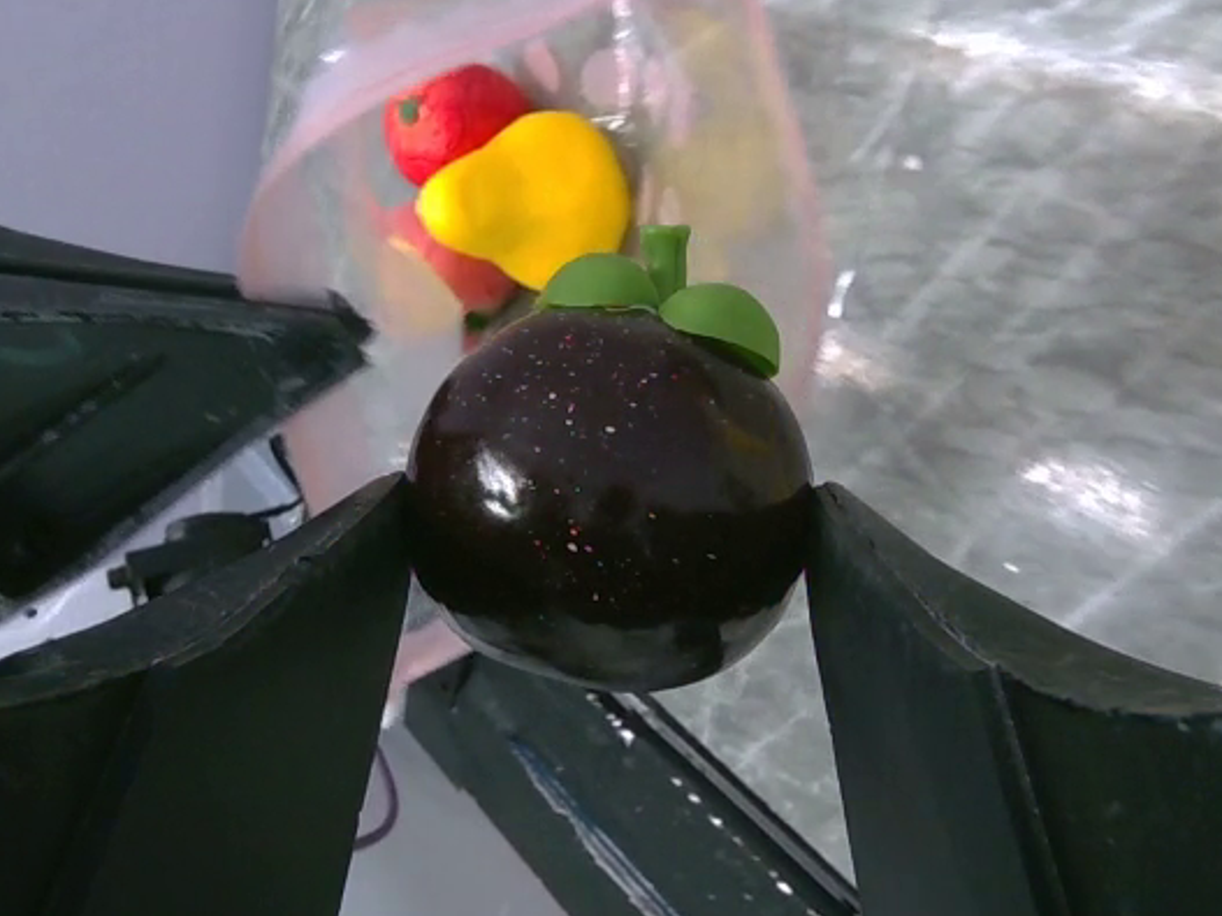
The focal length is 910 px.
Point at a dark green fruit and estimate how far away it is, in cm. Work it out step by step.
Position in the image: (613, 471)
Opposite edges: (411, 498), (810, 498)
Apparent size = 810 - 411 = 399 px
Actual size ~ 5.8 cm
Depth = focal length * actual size / apparent size = 910 * 5.8 / 399 = 13.2 cm
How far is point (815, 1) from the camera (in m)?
0.329
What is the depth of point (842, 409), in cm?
33.3
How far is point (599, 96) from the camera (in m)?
0.399
